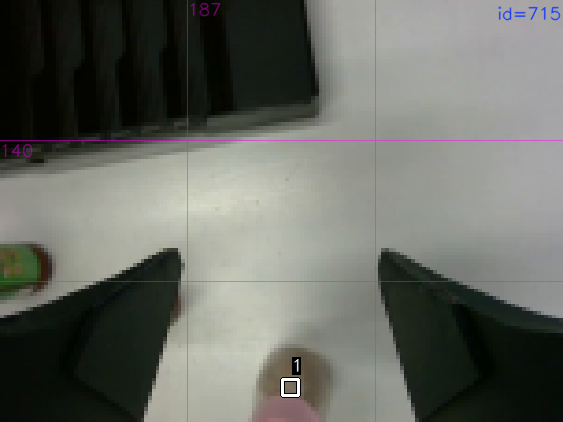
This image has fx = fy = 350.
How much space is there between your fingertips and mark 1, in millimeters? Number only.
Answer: 141
